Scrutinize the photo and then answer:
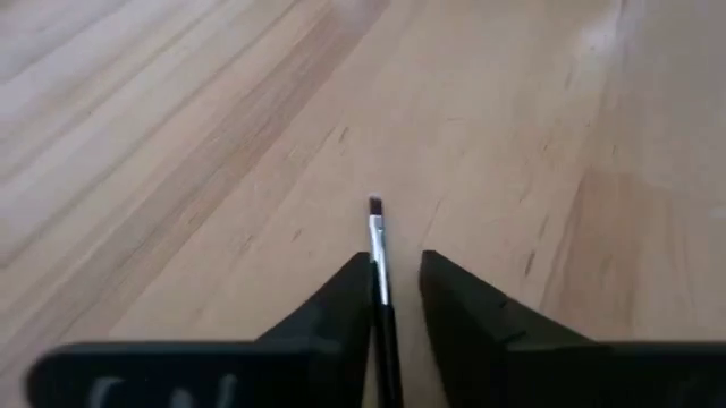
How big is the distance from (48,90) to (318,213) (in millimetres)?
133

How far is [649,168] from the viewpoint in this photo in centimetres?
11.6

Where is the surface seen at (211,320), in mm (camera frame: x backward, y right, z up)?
(-95, -40, -29)

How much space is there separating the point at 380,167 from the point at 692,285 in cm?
9.1

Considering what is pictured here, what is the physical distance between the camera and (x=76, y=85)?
150mm

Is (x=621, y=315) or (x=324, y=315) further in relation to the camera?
(x=621, y=315)

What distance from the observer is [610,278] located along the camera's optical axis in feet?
0.325

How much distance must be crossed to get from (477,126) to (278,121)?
0.225ft

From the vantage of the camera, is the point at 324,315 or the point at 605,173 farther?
the point at 605,173

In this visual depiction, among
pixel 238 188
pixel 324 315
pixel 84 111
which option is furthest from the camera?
pixel 84 111

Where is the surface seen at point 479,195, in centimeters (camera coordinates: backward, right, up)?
(-10.9, 3.4, 0.4)

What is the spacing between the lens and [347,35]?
0.156 m

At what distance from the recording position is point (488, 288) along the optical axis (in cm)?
7.9

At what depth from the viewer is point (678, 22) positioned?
0.152 m

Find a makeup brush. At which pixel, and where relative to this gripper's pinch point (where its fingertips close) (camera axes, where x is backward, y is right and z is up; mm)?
(378, 255), offset (10, -7, 6)

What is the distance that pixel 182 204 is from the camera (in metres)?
0.116

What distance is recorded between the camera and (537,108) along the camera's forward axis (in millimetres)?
131

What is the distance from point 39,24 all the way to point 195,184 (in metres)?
0.139
